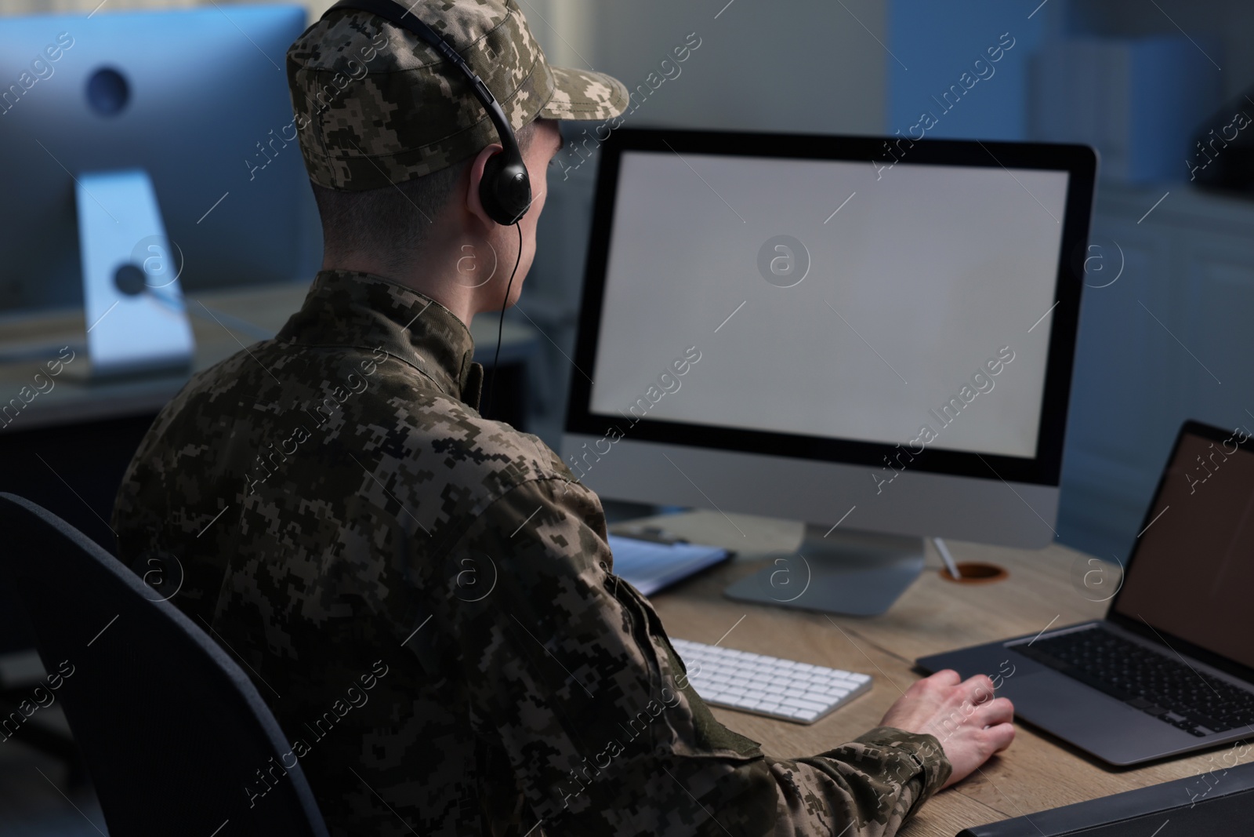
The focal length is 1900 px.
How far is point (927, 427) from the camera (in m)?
2.14
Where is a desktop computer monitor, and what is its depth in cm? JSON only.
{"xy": [833, 344], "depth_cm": 218.8}
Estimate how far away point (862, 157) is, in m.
2.18
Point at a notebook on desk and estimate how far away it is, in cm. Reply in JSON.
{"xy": [660, 561], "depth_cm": 230.4}
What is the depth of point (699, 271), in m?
2.26
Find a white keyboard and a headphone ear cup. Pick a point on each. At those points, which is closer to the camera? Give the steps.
White keyboard: at (766, 682), depth ≈ 197.5 cm
Headphone ear cup: at (505, 188), depth ≈ 170.9 cm
Compare the depths: 170.9 < 197.5
Closer: headphone ear cup
